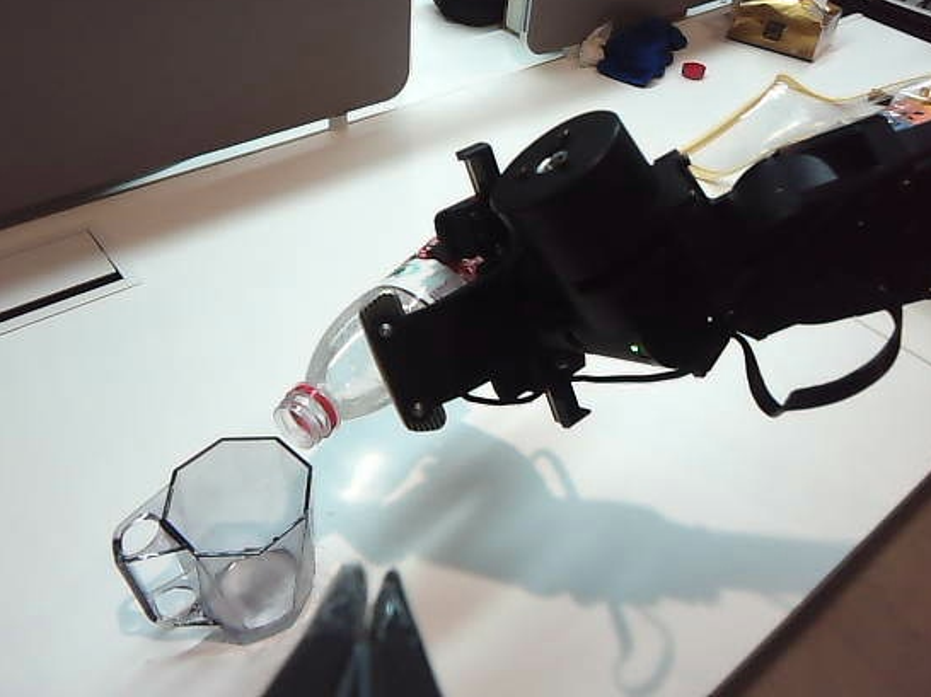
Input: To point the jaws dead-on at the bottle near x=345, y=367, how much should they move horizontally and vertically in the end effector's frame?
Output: left: 4.9 cm, then down: 16.2 cm
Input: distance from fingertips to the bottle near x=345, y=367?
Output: 33.0 cm
